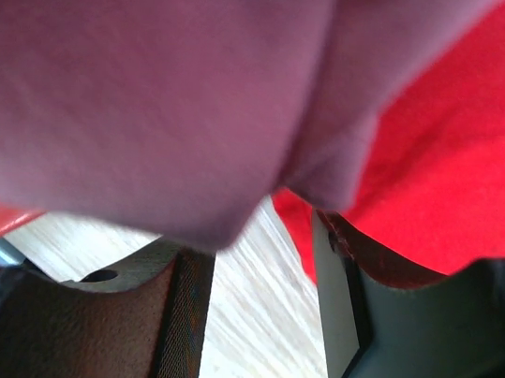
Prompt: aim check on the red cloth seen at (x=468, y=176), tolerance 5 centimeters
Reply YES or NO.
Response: NO.

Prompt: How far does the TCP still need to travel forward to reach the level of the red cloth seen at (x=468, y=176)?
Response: Approximately 2.7 centimeters.

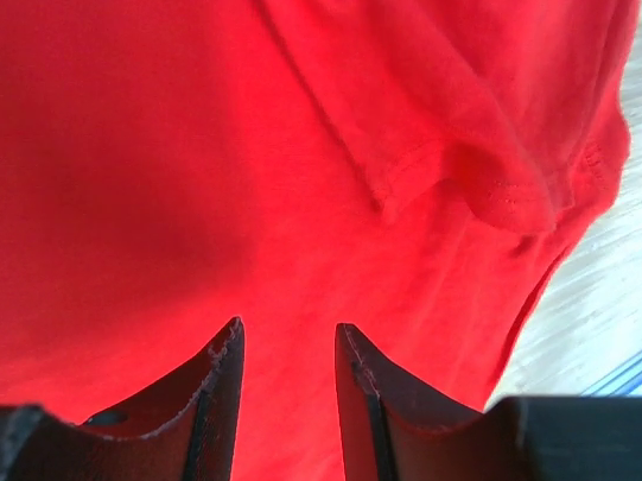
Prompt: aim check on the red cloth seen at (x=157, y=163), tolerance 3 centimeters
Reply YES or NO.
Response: NO.

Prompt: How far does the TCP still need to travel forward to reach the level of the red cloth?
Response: Approximately 2.5 centimeters.

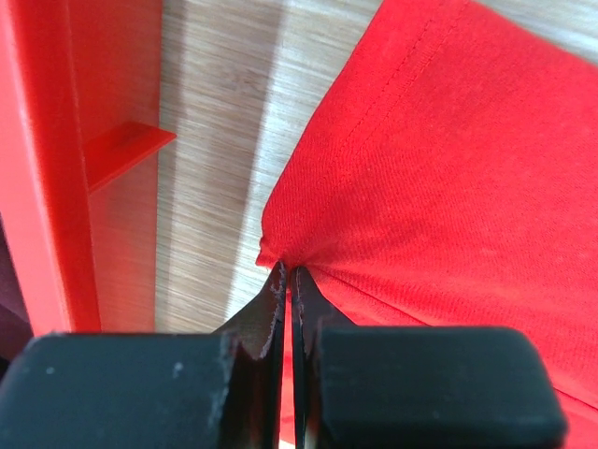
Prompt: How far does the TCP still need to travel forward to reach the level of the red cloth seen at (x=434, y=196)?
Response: Approximately 1.5 centimeters.

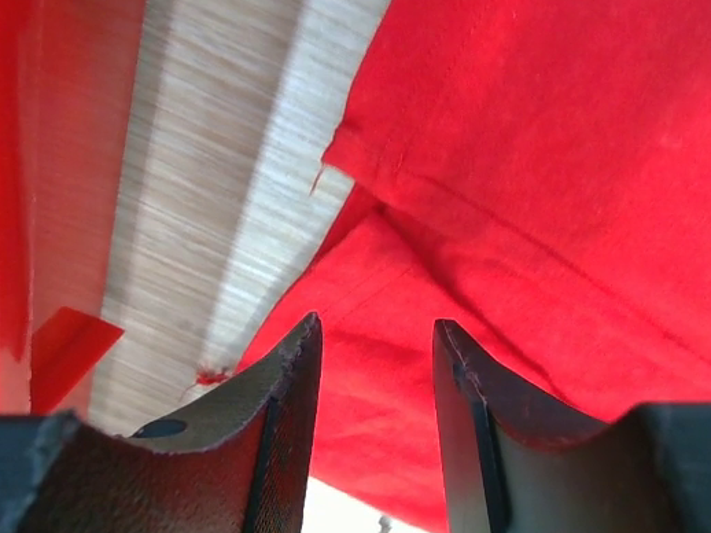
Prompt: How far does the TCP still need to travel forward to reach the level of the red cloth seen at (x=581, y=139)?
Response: Approximately 3.5 centimeters.

